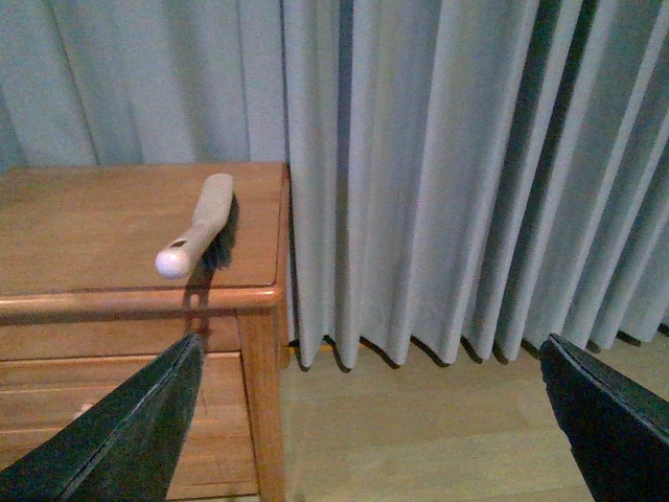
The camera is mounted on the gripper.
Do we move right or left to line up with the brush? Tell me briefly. left
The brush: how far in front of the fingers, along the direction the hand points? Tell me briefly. The brush is 27.6 cm ahead.
